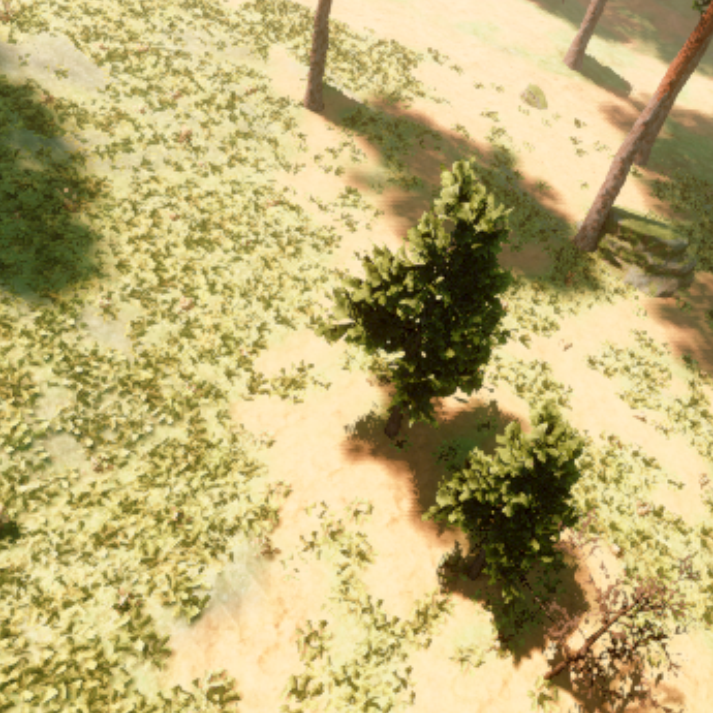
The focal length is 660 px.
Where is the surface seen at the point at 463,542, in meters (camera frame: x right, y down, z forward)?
(2.96, 4.81, 17.83)

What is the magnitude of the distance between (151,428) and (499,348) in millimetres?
11607

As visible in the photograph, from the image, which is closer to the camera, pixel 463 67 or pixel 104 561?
pixel 104 561

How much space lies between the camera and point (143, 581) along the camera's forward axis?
15712mm

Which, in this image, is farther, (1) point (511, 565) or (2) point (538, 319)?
(2) point (538, 319)

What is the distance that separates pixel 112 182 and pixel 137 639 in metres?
14.7

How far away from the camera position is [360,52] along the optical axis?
33.4 metres

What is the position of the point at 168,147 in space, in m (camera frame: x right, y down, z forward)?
(-6.73, -7.80, 24.92)

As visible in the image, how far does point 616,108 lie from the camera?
3780 cm

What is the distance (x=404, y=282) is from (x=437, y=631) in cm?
812

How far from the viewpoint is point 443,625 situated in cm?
1619

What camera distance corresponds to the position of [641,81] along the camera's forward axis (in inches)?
1641

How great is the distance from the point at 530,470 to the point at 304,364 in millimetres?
9943

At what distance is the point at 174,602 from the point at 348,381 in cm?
821

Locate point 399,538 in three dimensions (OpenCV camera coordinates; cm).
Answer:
(125, 456, 1759)

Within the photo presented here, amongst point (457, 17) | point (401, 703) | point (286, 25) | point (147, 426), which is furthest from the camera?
point (457, 17)

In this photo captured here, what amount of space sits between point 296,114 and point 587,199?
14714 mm

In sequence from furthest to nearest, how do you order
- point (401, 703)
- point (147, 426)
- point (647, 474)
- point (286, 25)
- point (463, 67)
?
1. point (463, 67)
2. point (286, 25)
3. point (647, 474)
4. point (147, 426)
5. point (401, 703)

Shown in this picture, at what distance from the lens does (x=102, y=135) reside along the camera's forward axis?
23.9 metres

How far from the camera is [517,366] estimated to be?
22.7m

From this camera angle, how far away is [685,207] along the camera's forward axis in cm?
3213

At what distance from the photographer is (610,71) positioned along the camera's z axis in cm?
4112
